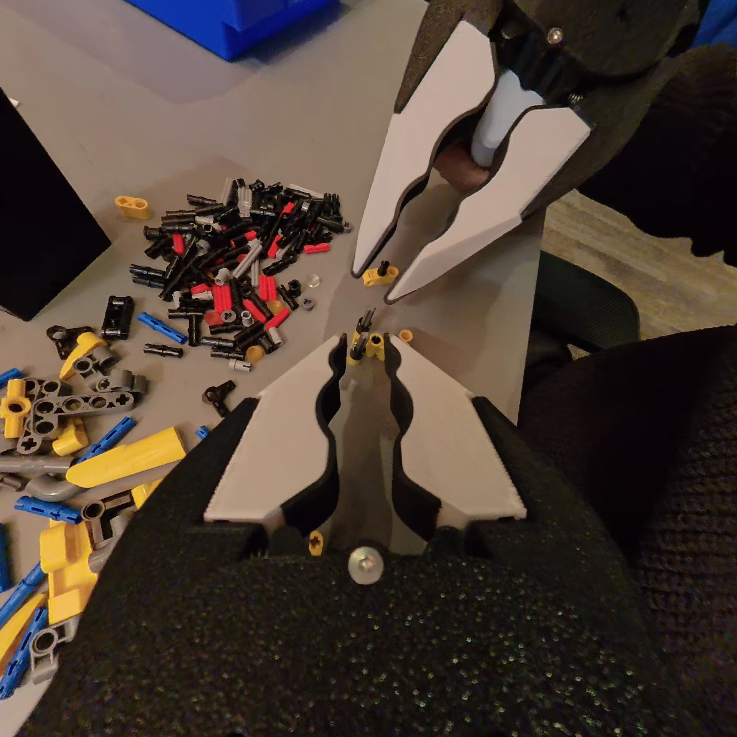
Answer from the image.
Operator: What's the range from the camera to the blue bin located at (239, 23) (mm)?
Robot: Close to 213mm.
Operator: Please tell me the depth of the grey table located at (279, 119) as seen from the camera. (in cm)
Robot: I'd say 23.4cm.
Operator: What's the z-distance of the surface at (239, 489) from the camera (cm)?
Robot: 6.8cm.
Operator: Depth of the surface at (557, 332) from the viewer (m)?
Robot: It's 0.318m away.
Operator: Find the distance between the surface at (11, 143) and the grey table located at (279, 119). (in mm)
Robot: 174mm
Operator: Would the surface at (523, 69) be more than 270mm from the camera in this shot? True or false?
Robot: false
